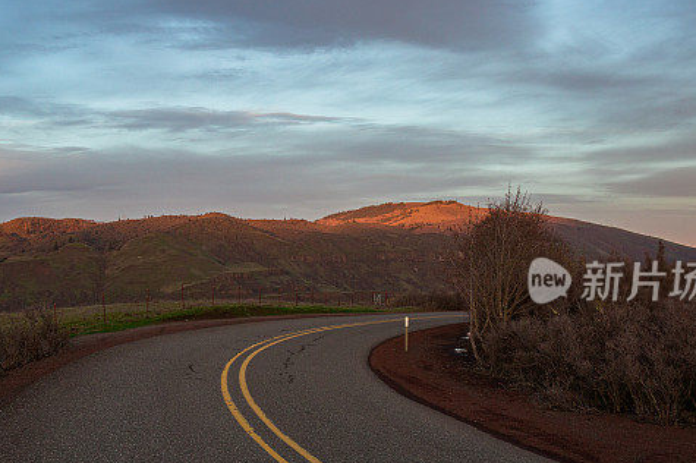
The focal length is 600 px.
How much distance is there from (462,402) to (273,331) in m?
12.5

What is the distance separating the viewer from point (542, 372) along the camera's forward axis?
40.4ft

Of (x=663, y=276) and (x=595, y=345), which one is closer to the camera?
(x=595, y=345)

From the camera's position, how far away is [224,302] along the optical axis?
38152mm

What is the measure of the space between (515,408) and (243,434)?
4.92m

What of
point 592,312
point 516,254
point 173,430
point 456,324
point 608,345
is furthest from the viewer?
point 456,324

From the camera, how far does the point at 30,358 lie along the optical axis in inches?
572

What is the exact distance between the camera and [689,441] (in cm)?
799

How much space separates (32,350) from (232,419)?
919cm

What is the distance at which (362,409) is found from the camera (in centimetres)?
958

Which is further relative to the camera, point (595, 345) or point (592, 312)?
point (592, 312)

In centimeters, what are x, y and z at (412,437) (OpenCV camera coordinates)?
(83, 273, 789)

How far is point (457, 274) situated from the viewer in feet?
62.6

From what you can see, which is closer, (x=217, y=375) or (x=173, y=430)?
(x=173, y=430)

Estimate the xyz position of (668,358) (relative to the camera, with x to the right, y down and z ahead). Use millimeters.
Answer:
(4893, 2007, 9898)

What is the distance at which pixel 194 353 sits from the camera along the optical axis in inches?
609

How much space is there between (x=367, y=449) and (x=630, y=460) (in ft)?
9.81

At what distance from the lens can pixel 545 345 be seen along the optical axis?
1179 centimetres

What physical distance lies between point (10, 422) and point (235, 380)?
4.68 m

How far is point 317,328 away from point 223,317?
770 cm

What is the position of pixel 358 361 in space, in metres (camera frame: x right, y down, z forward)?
(0.23, 3.39, 15.44)

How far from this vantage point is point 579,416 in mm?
9551

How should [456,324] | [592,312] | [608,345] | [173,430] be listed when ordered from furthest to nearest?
[456,324] > [592,312] > [608,345] > [173,430]
